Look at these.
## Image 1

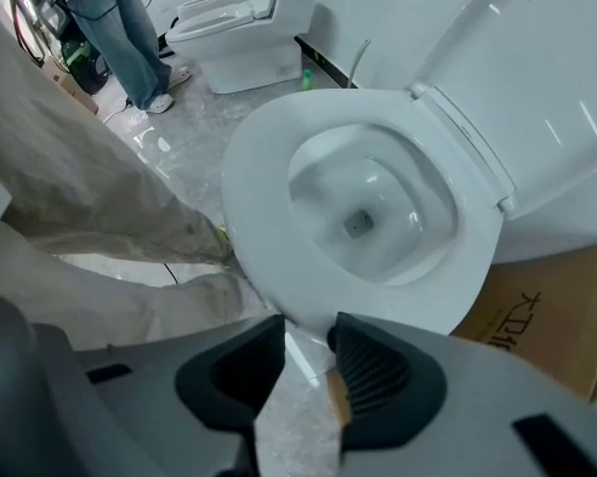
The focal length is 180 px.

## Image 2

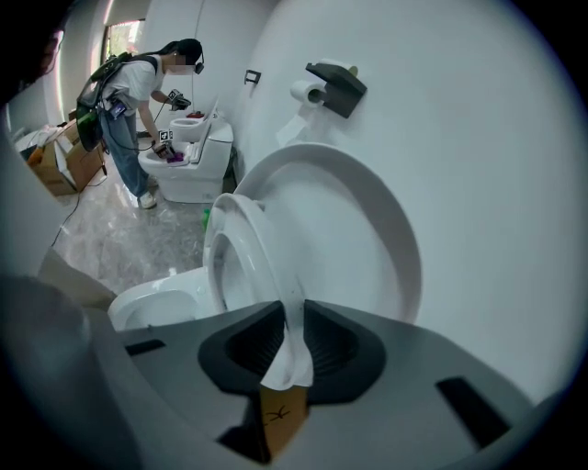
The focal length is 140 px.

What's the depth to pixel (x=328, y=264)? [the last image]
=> about 16.3 cm
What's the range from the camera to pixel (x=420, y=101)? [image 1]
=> about 30.3 cm
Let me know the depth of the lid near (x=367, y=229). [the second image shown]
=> about 12.6 cm
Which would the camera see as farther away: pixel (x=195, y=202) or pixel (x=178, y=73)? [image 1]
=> pixel (x=178, y=73)
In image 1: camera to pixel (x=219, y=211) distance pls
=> about 73.9 cm
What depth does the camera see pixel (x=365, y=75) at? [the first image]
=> about 69.1 cm
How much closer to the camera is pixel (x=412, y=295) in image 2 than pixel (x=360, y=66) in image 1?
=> 59.2 cm
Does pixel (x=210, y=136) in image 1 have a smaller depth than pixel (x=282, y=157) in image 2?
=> no
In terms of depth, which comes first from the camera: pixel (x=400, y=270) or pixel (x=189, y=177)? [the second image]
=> pixel (x=400, y=270)
